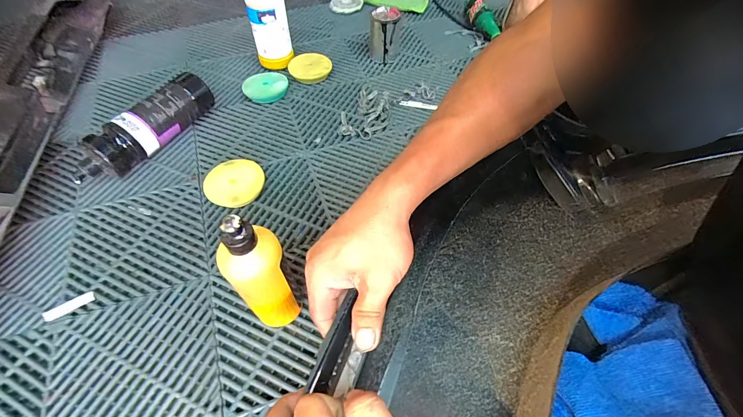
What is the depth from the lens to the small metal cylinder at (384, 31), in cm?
81.1
